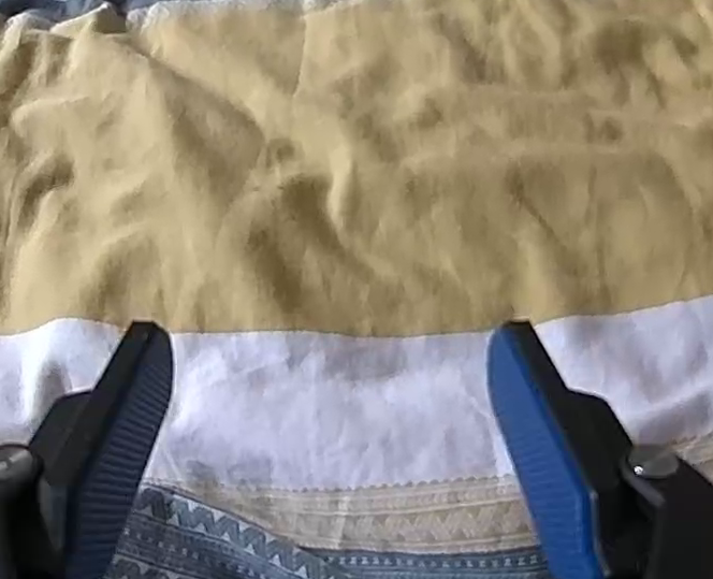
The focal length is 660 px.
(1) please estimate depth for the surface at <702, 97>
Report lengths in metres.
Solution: Around 0.231 metres.
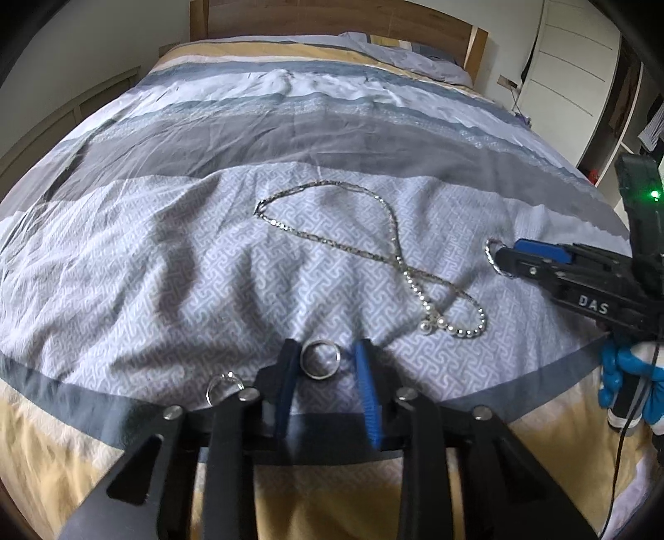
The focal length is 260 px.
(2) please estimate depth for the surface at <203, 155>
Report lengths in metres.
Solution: Around 0.195 metres.
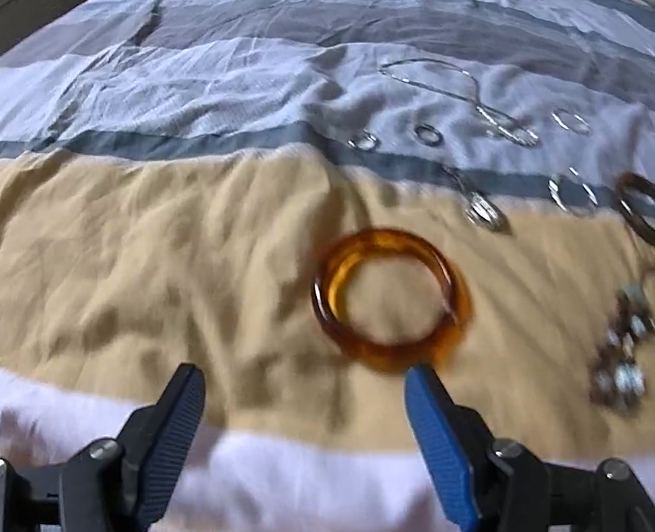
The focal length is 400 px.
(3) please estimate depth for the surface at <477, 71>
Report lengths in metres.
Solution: Around 0.344 metres.
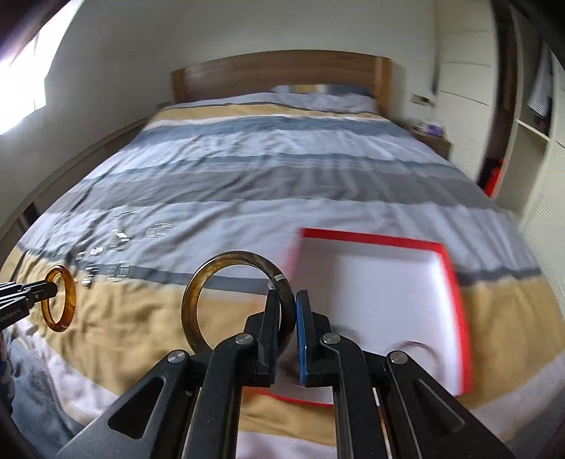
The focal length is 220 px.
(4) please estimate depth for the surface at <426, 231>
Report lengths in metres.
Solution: Around 0.319 metres.
